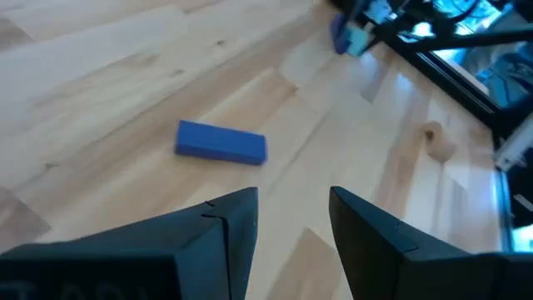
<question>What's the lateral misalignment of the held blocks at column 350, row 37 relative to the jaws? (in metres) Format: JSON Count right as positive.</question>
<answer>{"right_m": 0.109}</answer>
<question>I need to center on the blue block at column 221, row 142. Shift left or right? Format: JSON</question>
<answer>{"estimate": "left"}</answer>
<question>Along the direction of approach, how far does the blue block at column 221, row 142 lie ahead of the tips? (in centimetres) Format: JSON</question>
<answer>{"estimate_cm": 11.4}</answer>
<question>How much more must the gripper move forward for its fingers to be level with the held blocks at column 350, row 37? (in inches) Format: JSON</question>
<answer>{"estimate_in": 13.3}</answer>
